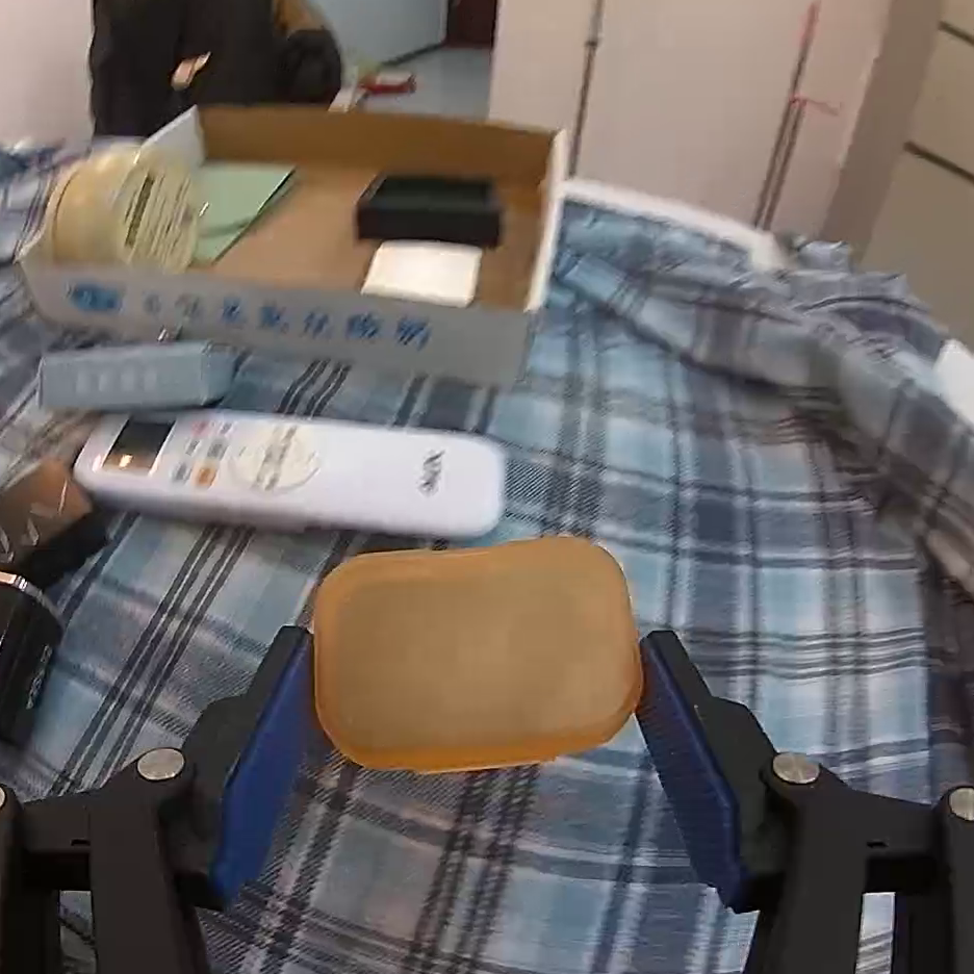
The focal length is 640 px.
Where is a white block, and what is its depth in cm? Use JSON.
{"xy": [423, 272], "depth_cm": 26.0}
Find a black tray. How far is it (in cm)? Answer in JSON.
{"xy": [428, 207], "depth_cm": 27.5}
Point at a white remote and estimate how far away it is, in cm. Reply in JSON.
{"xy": [292, 471], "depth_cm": 19.2}
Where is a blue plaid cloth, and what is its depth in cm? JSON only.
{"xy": [682, 446], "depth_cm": 23.6}
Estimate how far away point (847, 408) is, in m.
0.22
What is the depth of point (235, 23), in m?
1.10
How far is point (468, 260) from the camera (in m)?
0.27
